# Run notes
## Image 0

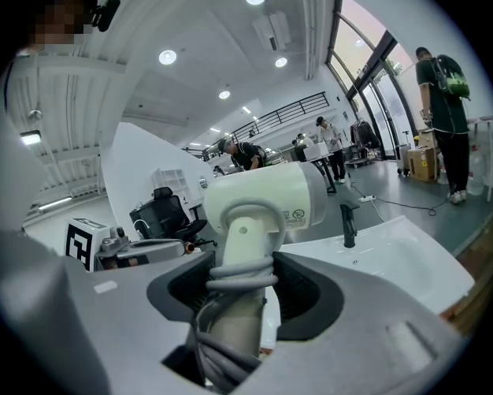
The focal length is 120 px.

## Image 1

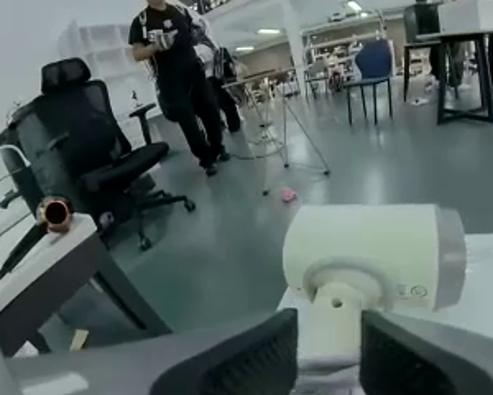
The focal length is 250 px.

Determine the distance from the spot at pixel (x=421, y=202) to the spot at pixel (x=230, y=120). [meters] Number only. 2.79
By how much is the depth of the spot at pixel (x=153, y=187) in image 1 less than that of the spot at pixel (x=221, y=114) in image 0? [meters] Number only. 3.88
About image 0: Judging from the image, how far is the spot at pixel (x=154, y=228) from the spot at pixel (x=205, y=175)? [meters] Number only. 3.48
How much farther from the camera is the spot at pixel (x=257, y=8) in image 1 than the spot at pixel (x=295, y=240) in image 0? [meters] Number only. 3.68
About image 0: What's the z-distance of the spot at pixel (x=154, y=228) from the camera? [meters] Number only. 1.65
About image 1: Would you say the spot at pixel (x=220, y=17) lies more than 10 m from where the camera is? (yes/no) No
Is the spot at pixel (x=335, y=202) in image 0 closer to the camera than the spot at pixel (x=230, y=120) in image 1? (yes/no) Yes
